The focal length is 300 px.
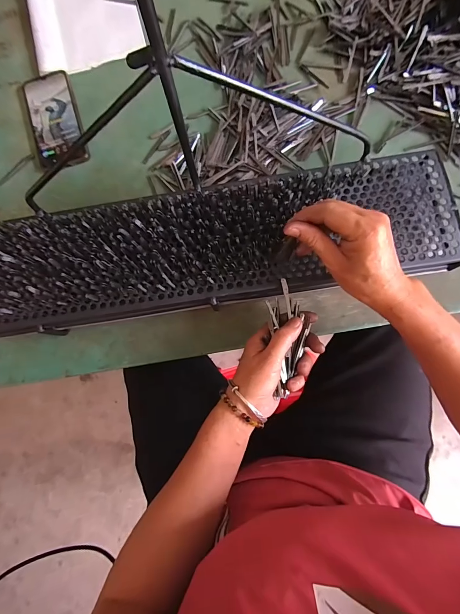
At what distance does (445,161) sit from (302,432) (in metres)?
0.44

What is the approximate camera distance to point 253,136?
1.457ft

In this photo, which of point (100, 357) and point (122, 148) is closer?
point (100, 357)

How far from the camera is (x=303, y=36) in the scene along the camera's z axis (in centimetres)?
47.9

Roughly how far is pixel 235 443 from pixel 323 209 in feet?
0.81

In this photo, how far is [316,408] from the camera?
44.2cm

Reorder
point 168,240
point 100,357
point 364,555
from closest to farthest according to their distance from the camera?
point 364,555, point 168,240, point 100,357

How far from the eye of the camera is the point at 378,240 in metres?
0.25

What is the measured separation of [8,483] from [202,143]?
1214 millimetres

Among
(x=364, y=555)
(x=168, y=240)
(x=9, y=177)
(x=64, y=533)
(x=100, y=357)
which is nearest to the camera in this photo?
(x=364, y=555)

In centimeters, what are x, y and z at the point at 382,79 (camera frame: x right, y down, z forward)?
(22.5, -33.6, 44.5)

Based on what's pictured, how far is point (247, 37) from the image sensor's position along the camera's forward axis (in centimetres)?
47.8

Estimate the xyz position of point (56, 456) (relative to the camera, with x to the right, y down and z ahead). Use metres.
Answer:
(-0.586, 0.504, 1.017)

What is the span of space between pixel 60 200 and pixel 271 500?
47.5 centimetres

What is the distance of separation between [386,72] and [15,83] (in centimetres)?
58.6

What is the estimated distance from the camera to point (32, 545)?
1.00m

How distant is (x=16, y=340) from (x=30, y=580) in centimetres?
111.3

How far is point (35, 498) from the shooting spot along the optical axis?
1.01 meters

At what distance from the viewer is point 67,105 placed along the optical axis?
47.2cm

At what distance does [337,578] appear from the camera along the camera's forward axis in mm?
199

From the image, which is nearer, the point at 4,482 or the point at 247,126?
the point at 247,126

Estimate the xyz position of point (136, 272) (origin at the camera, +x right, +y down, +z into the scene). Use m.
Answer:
(-0.109, -0.040, 0.352)

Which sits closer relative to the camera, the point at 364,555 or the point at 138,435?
the point at 364,555
